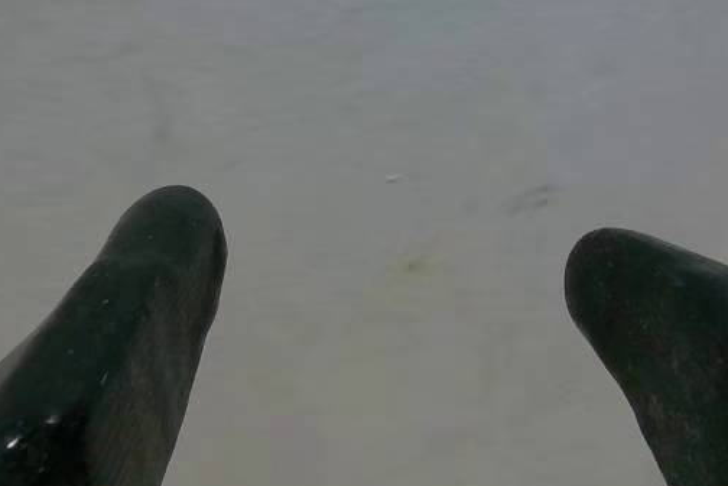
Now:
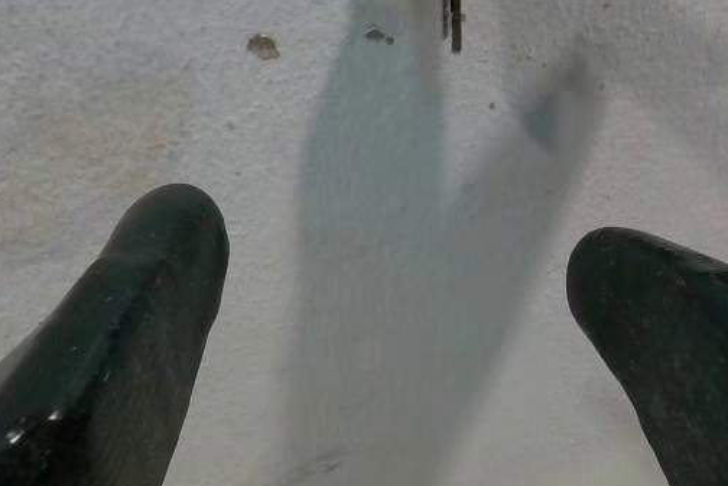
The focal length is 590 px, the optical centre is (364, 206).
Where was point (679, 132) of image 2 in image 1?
out of view
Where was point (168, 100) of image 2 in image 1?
out of view
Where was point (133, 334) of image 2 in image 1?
on the gripper
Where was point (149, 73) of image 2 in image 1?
out of view
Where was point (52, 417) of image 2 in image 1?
on the gripper
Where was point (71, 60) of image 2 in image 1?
out of view
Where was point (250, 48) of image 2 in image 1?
out of view
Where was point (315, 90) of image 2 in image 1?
out of view
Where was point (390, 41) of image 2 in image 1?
out of view
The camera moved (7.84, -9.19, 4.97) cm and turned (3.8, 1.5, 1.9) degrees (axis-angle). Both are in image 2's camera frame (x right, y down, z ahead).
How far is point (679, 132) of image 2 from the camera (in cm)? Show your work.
Same point in image 1: out of view, so can't triangulate
Estimated depth ≈ 22.9 cm
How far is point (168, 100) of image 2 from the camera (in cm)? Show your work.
Same point in image 1: out of view, so can't triangulate
Estimated depth ≈ 16.4 cm
